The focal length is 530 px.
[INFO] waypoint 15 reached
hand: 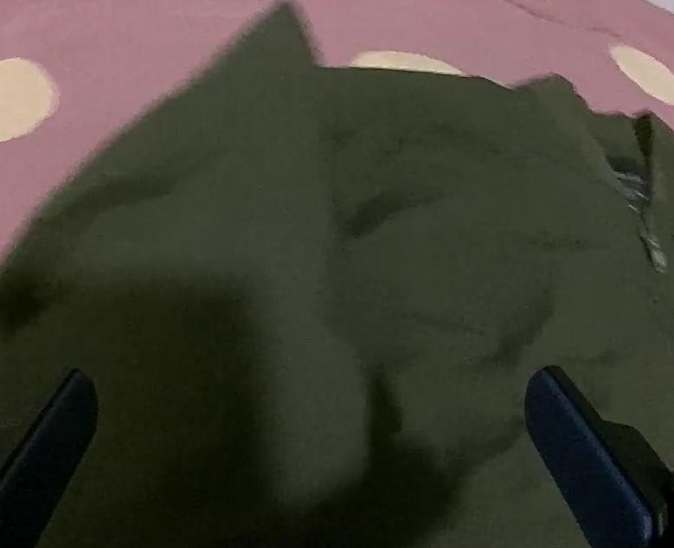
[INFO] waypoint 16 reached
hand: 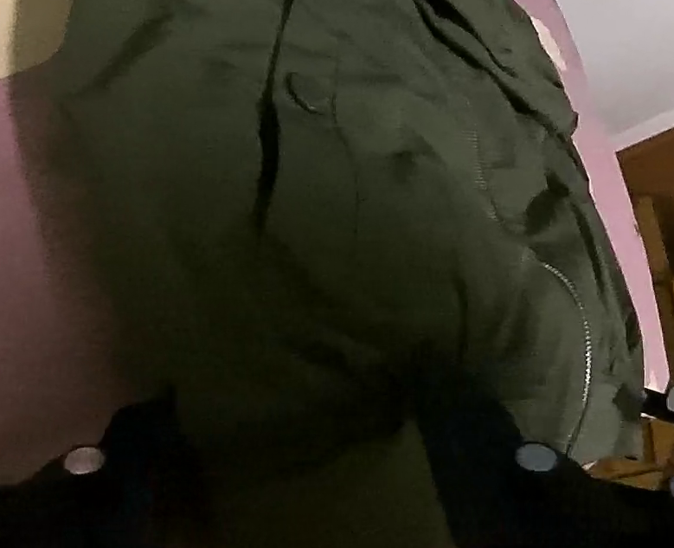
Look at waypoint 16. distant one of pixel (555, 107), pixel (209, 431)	pixel (555, 107)
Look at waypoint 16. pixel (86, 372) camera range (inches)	4.1
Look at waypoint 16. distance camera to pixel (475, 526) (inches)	2.7
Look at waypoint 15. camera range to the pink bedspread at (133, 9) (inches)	13.4
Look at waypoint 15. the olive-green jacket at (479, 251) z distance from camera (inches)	10.0
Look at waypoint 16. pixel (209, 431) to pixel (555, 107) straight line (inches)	16.9
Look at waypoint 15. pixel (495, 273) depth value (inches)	9.8
